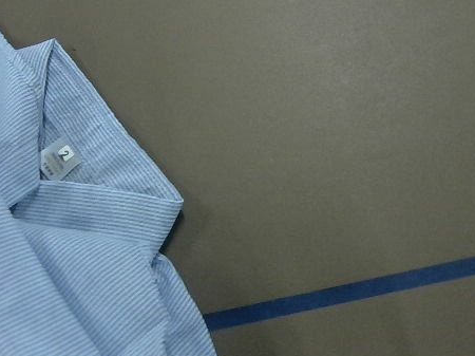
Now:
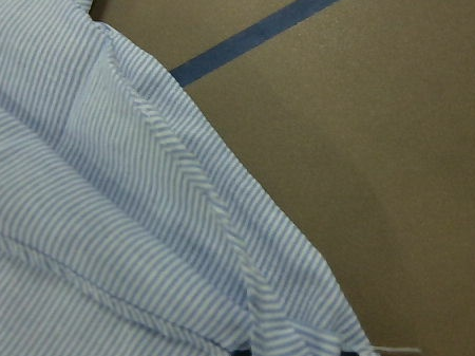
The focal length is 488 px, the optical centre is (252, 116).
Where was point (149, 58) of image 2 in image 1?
[192, 306]
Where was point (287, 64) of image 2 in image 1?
[284, 345]
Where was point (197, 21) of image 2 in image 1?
[233, 283]
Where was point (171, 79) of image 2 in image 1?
[204, 329]
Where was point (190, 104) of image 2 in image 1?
[212, 353]
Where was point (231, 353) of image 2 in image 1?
out of view
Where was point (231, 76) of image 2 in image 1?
[245, 338]
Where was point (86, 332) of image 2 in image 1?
out of view
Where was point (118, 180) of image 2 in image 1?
out of view
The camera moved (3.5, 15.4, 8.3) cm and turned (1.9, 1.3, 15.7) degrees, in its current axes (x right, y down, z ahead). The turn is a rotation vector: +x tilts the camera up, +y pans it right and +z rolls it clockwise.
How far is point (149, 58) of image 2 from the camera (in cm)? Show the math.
In image 1: (192, 306)
Lens distortion: small
With the camera's turn undone = (192, 306) rotated by (-1.9, -1.3, -15.7) degrees = (237, 336)
Parallax in y = 336 − 58 = 278 px
Pixels from centre = 336 − 116 = 220 px
Depth = (focal length × move down − pixels from centre × move ahead) ÷ parallax = (488 × 15.4 − 220 × 8.3) ÷ 278 = (7515.2 − 1826) ÷ 278 = 5689.2 ÷ 278 = 20.5 cm
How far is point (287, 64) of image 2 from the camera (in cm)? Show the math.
In image 1: (284, 345)
Lens distortion: small
With the camera's turn undone = (284, 345) rotated by (-1.9, -1.3, -15.7) degrees = (337, 348)
Parallax in y = 348 − 64 = 284 px
Pixels from centre = 348 − 116 = 232 px
Depth = (focal length × move down − pixels from centre × move ahead) ÷ parallax = (488 × 15.4 − 232 × 8.3) ÷ 284 = (7515.2 − 1925.6) ÷ 284 = 5589.6 ÷ 284 = 19.7 cm
